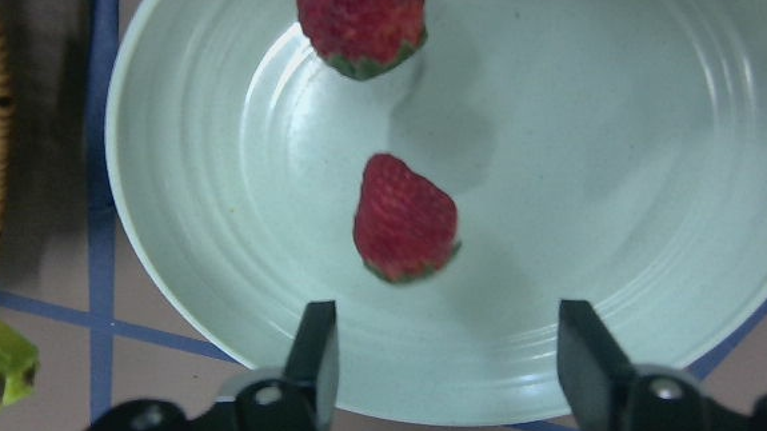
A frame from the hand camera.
### How far does the plate at 608,94 lie from the point of view of this shot? No need to be exact. Tell me briefly.
That's 7 inches.

### How far are the gripper fingertips from the strawberry at 359,3? No need to be exact. Tell me briefly.
About 3 inches straight-line.

### From the jaws, how far left or right is the plate at 608,94? No need to be exact. Tell me briefly.
2 inches right to line up with the plate at 608,94.

